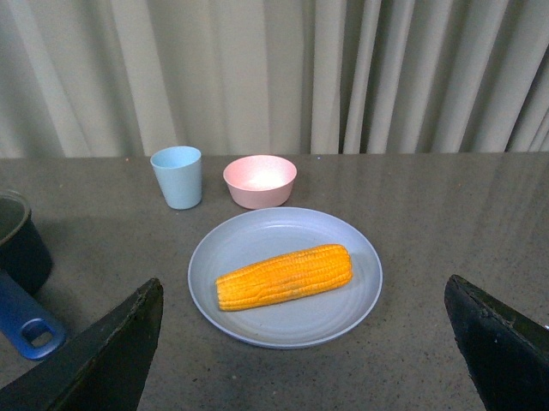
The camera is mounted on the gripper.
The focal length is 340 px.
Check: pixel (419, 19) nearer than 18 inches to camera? Nope.
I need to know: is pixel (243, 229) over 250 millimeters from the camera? Yep.
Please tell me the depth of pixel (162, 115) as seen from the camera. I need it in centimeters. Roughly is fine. 66
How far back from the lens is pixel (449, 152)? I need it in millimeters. 725
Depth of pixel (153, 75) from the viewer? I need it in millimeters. 614
